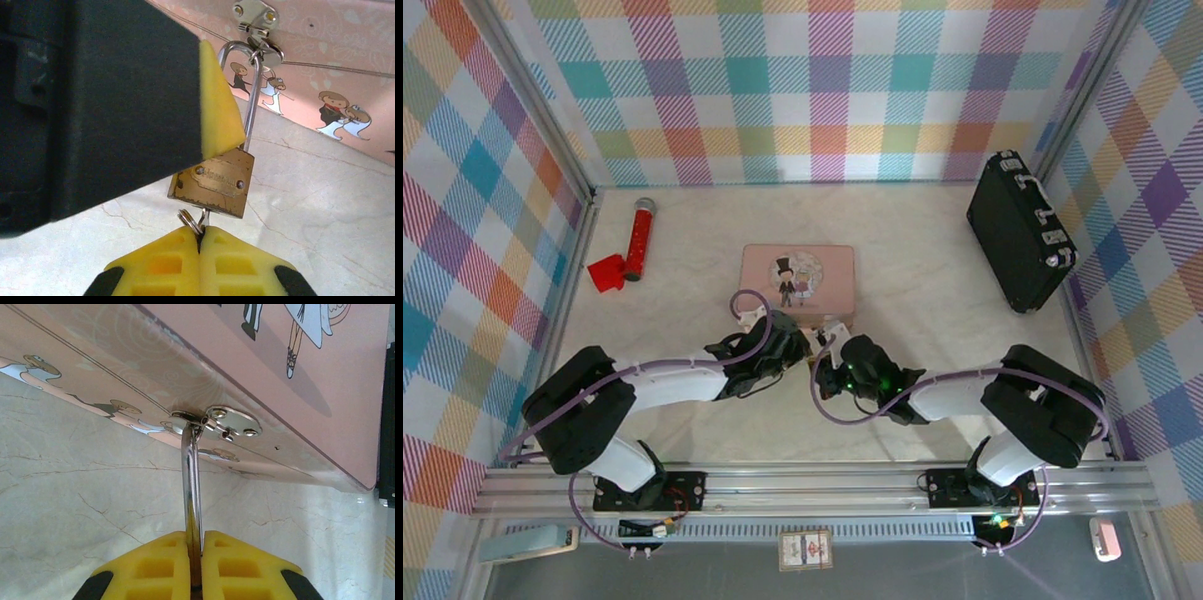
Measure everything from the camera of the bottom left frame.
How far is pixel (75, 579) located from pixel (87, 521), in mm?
It comes to 29mm.
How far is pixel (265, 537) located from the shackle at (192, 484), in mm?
It comes to 174mm.
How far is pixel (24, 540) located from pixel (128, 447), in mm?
It comes to 64mm.
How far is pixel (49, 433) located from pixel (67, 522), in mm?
It comes to 43mm.
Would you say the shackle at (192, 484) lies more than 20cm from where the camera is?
no
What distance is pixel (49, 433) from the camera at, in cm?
Pixel (49, 433) sits about 11.0cm away.
